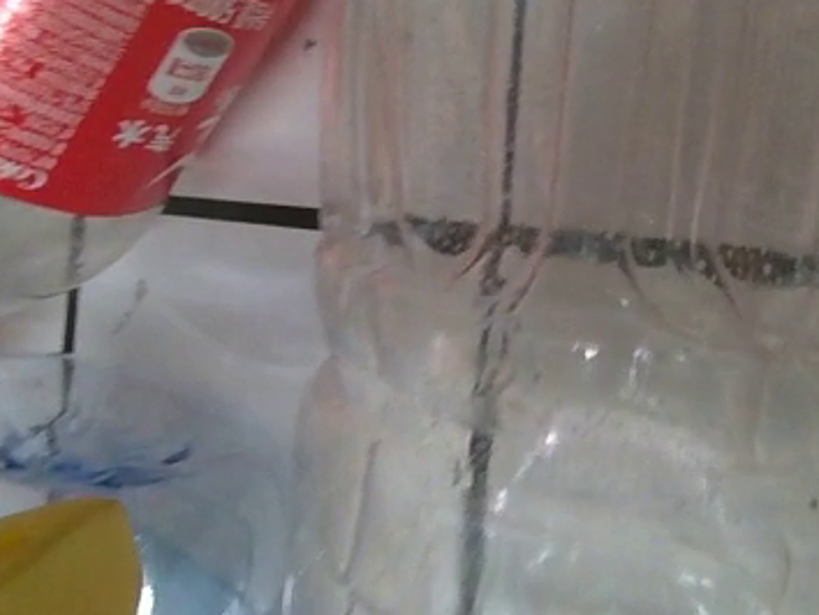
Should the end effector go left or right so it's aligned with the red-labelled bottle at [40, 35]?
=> Left.
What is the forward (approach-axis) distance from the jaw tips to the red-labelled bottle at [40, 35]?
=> Approximately 5.1 centimetres.
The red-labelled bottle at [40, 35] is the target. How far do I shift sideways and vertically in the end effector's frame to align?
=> 6.4 centimetres left and 3.8 centimetres up.
